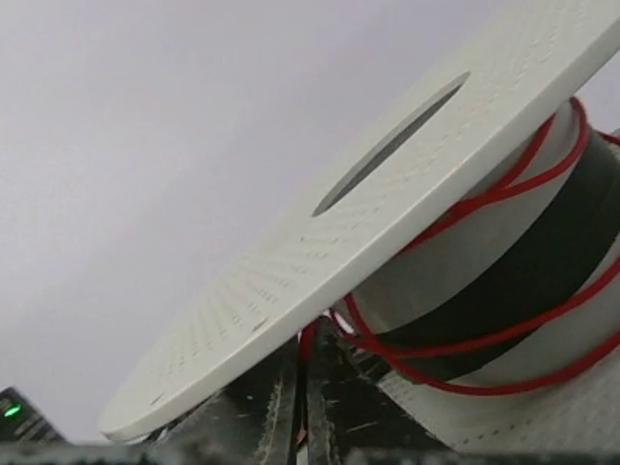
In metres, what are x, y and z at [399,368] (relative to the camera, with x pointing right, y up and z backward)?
(0.023, -0.036, -0.176)

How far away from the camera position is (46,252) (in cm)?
61.6

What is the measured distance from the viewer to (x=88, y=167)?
24.43 inches

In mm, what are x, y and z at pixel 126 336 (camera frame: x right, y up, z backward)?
(-170, -97, -622)

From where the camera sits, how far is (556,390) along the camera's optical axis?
0.510 ft

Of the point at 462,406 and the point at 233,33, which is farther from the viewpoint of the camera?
the point at 233,33

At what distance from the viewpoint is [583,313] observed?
154 mm

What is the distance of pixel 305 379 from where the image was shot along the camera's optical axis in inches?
4.27

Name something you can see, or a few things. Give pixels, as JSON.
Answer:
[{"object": "red cable", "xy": [514, 330]}]

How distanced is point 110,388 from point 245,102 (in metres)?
0.294

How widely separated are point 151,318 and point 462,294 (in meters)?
0.507

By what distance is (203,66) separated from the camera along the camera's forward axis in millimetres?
633

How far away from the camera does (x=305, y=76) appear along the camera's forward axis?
64.3 cm

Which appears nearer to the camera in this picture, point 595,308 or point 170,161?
point 595,308

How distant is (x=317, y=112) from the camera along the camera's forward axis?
644 millimetres

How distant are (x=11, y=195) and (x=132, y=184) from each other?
4.30 inches

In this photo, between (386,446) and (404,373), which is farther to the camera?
(404,373)

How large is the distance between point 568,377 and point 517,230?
37 millimetres
